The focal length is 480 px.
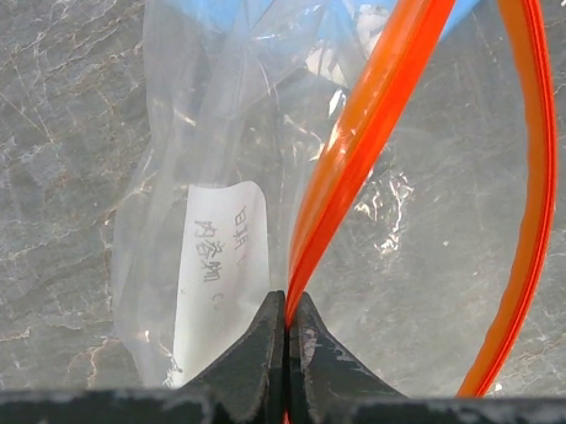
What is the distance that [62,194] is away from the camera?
12.82 inches

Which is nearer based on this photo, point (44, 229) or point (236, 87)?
point (236, 87)

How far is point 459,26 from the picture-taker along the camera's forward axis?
0.281m

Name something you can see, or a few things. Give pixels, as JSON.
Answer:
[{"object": "zipper", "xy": [374, 106]}]

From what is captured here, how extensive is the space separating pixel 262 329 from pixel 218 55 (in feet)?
0.762

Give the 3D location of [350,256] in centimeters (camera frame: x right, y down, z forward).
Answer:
(4.2, 2.8, 29.8)

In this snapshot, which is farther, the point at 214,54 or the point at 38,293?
the point at 38,293

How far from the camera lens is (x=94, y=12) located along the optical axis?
1.033 ft

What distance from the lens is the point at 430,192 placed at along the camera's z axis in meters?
0.289

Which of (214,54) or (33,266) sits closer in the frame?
(214,54)

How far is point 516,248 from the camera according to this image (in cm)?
28.3

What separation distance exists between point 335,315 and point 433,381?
0.075 m

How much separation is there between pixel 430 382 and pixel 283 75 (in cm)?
21.2

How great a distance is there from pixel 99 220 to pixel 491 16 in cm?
27.4

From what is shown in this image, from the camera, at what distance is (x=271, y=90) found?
29.8 cm

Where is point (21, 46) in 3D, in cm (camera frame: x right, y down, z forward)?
(-17.2, -10.9, 32.4)

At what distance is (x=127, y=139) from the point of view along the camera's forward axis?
316 mm

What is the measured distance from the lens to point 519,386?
286 mm
